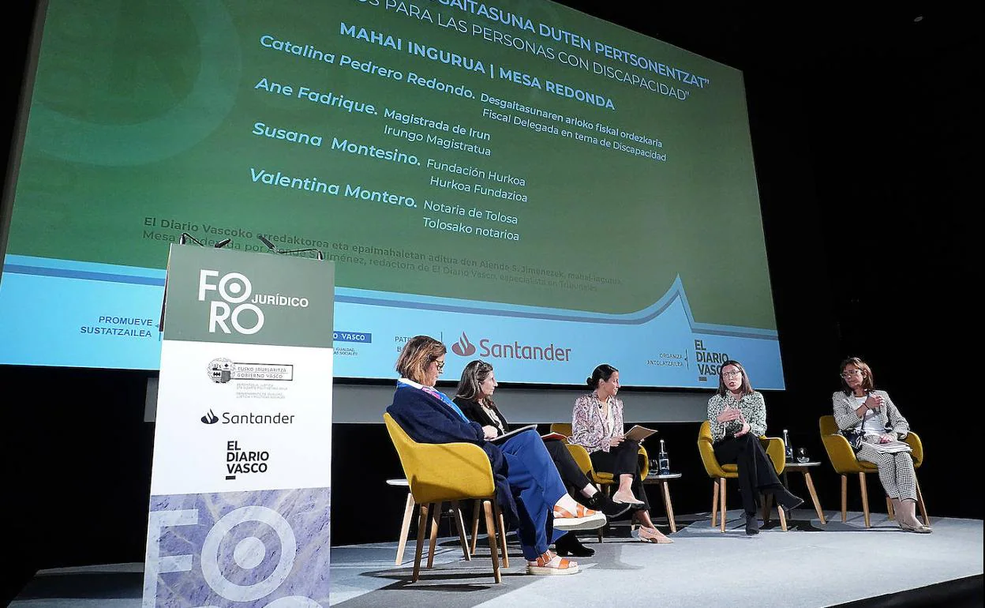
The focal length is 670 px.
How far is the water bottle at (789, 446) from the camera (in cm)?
499.6
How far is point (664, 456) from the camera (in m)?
4.64
